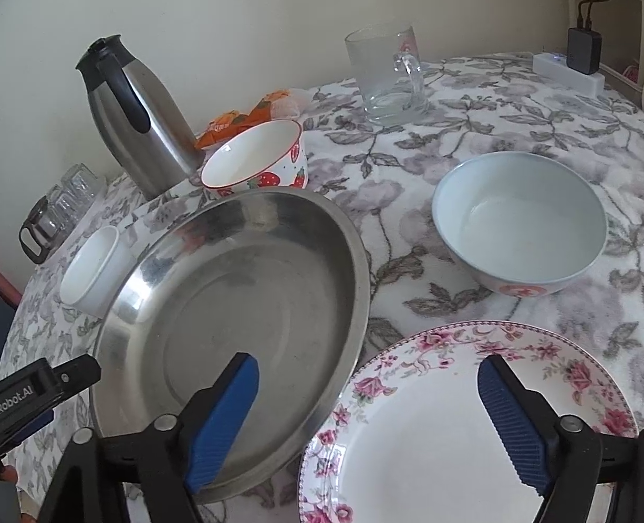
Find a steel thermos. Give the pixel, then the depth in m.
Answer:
(134,108), 0.323 m

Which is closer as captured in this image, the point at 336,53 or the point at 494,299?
the point at 494,299

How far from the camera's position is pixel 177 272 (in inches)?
10.67

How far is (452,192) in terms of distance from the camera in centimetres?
20.1

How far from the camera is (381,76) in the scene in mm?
315

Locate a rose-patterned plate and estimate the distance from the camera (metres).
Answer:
(464, 448), 0.141 metres

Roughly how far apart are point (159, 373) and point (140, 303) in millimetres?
72

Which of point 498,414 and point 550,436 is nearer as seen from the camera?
point 550,436

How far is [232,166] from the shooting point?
349mm

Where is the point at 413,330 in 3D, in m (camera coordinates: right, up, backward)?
(0.057, -0.044, -0.195)

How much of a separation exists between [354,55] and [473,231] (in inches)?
9.85

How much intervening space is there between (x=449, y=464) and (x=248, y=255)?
208 mm

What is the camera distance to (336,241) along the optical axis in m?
0.199

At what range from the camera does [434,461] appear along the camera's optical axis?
143mm

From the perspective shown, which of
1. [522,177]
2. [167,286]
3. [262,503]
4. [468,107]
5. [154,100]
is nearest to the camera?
[262,503]

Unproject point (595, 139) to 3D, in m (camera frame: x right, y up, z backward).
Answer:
(0.292, 0.138, -0.238)

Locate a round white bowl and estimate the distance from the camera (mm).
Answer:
[519, 223], 192 mm

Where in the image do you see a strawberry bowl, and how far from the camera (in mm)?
[254,160], 360 mm

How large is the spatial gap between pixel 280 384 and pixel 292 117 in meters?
0.372

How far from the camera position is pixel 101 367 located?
20.6 cm

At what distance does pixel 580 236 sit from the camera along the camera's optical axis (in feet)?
0.508

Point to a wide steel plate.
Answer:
(254,296)

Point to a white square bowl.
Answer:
[94,265]
